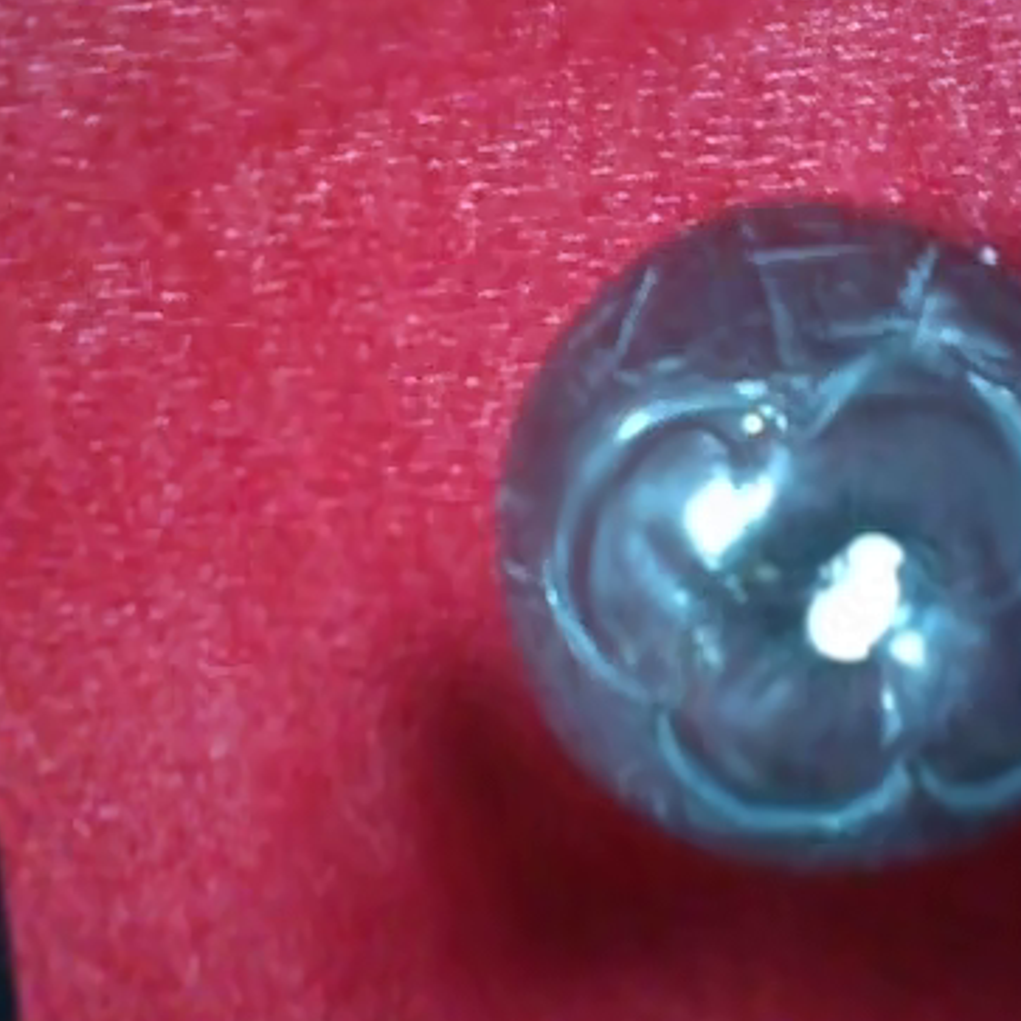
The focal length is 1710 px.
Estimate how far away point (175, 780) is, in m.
0.195
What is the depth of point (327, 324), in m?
0.183
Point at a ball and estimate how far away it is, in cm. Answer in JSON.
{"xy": [828, 533], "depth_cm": 13.5}
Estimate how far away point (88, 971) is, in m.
0.200
